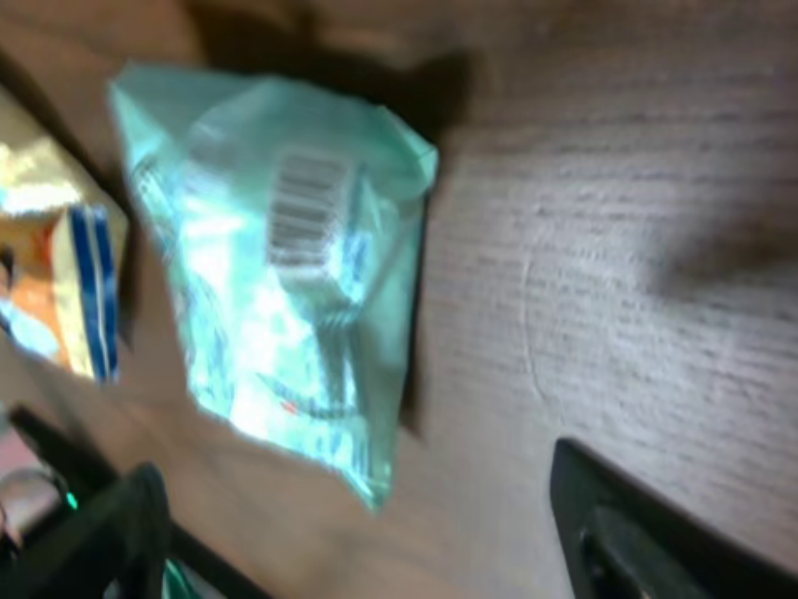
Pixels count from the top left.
Compute the up-down displacement of the mint-green crinkled plastic packet at x=290, y=285 from the gripper's pointing axis in the gripper's own frame. (in millimeters) Digits only. Use signs: + is up. Answer: 25
Q: lateral offset of the yellow foil snack bag at x=34, y=250 from the end effector's fingertips. (in millimeters) Digits only. Count right as positive. Answer: -119
in gripper frame, up/down to the yellow foil snack bag at x=34, y=250? (in millimeters) Digits only. Use signs: + is up. Answer: 2
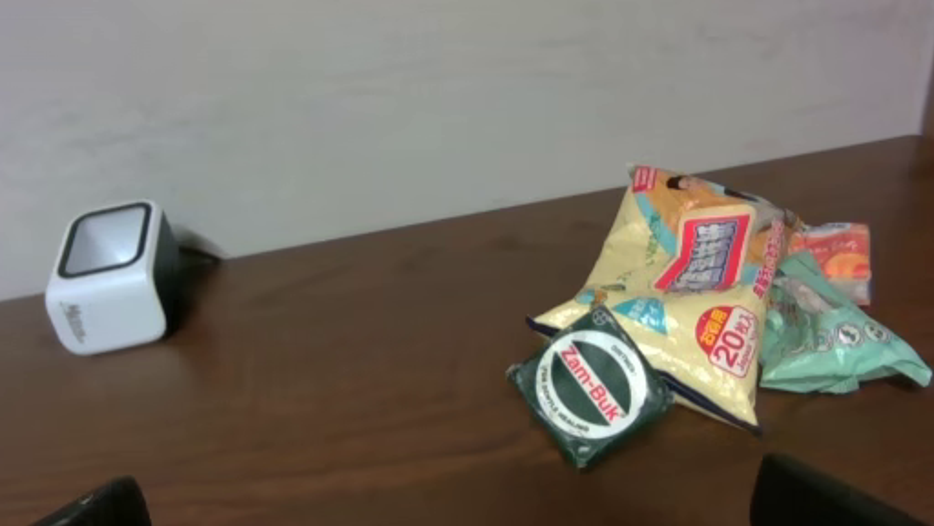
Q: lateral offset of the round green tin at x=591, y=397 from the end effector's fingertips. (in millimeters) Digits only. Use signs: + is right. Answer: 79
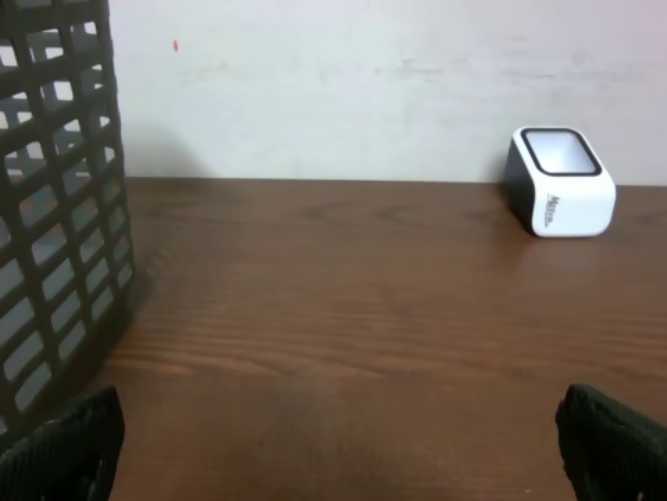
Q: lateral offset of the large grey plastic basket at x=0, y=209 from the end effector's fingertips. (in millimeters) Digits only. Use signs: + is right. Answer: -146
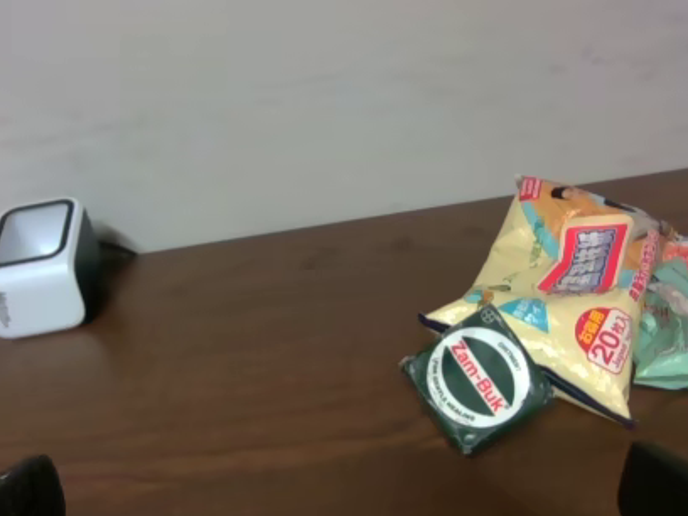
Q: lateral offset of the yellow snack packet at x=572, y=287 from the end effector's fingertips. (in millimeters) Digits only. Use signs: + is right. Answer: 159
